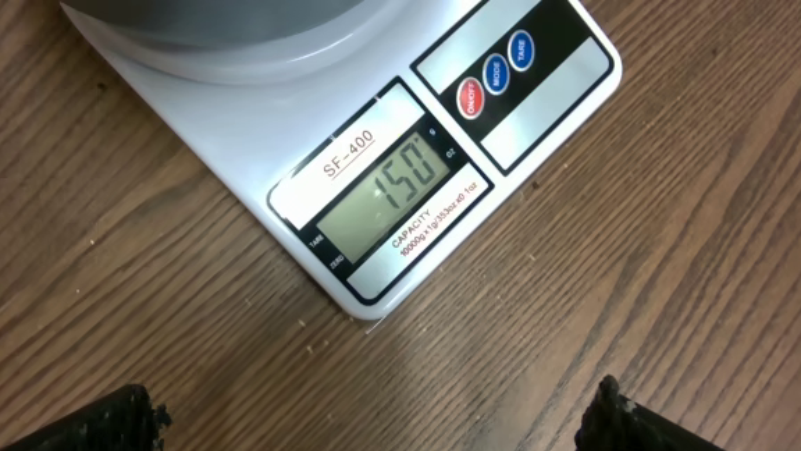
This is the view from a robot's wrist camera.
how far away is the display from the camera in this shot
168 mm
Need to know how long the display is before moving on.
51 mm
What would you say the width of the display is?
20 mm
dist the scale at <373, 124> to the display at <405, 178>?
23 mm
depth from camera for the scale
166 mm
